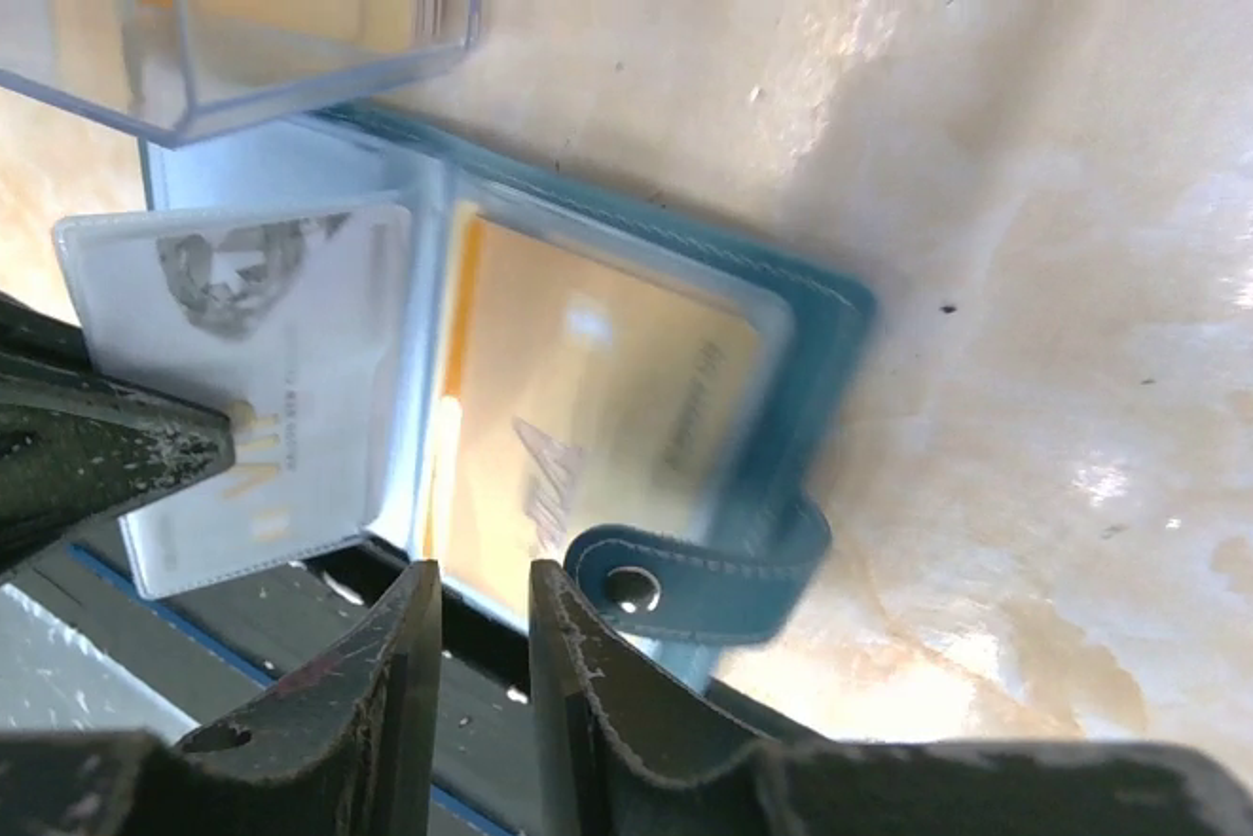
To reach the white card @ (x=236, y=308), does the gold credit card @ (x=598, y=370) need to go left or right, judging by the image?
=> Left.
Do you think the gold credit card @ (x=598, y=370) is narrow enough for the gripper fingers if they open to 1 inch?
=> No.
